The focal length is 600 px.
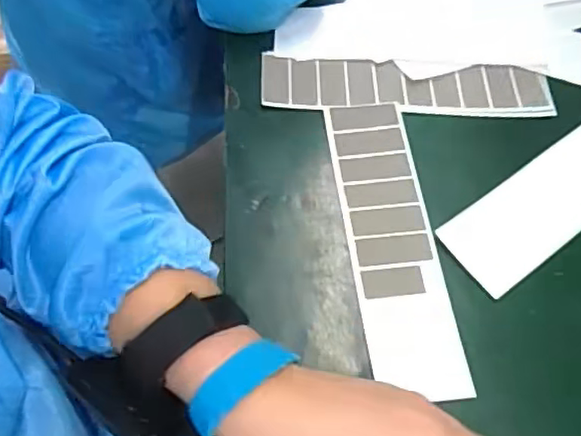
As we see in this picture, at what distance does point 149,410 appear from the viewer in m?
0.313

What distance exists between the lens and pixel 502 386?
0.373 m

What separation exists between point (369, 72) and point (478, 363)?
0.761 feet

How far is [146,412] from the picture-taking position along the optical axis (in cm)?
31.3

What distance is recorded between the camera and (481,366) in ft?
1.229

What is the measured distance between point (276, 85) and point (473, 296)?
0.686ft

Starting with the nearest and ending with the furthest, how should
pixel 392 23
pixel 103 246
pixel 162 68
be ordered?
pixel 103 246, pixel 392 23, pixel 162 68

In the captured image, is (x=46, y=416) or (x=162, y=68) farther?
(x=162, y=68)

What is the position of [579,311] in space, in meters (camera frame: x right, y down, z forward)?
(0.180, 0.058, 0.376)

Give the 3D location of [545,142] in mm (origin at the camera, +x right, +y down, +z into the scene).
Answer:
(186, -55, 442)

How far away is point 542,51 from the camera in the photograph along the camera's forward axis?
19.06 inches

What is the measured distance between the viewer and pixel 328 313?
374mm

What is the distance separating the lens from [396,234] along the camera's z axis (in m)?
0.403

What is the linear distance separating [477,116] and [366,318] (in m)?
0.186

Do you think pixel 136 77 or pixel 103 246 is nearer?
pixel 103 246

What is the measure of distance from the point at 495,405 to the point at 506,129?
0.201 metres

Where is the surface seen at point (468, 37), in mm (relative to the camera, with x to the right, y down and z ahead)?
(142, -145, 485)

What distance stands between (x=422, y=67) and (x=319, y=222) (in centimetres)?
16.1

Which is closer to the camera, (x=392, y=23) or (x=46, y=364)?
(x=46, y=364)

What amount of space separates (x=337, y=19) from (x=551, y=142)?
0.195m

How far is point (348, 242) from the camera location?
39.9 cm

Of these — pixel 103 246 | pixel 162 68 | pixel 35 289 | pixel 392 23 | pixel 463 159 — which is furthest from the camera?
pixel 162 68

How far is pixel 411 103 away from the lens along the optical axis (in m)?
0.455
